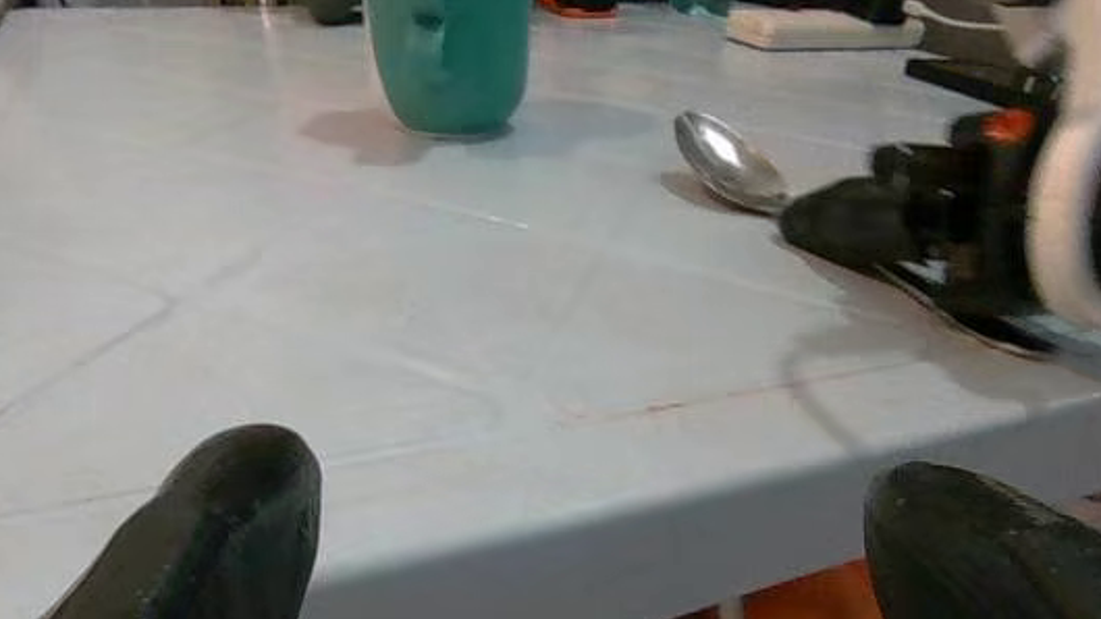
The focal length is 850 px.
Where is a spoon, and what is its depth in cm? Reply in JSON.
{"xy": [730, 158], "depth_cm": 35.1}
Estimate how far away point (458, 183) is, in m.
0.35
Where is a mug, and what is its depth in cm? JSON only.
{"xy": [451, 28], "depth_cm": 35.9}
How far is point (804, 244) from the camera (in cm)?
30.5
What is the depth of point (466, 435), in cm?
19.7
